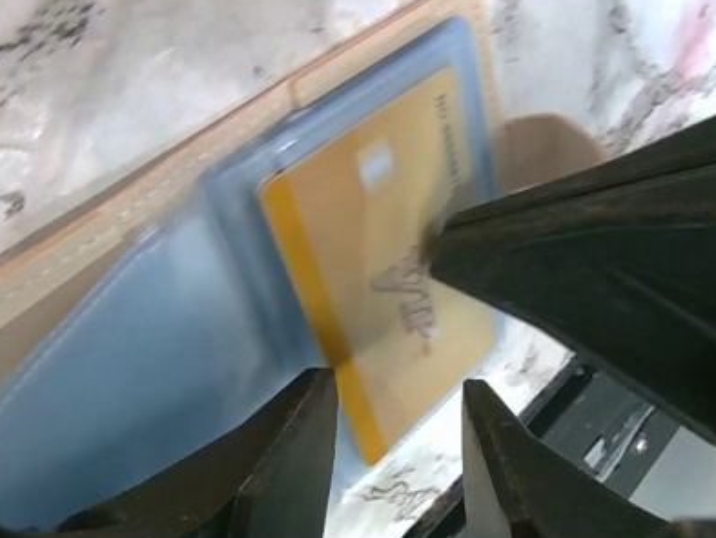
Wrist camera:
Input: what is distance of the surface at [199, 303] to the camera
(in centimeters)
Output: 13.7 centimeters
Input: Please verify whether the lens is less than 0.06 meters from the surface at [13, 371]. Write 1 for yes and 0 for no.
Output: 0
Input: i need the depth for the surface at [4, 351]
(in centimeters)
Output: 11.6 centimeters
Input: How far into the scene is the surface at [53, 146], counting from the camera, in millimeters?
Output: 112 millimeters
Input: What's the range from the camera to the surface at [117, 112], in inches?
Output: 4.6 inches
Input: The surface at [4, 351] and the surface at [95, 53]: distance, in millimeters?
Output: 48 millimeters
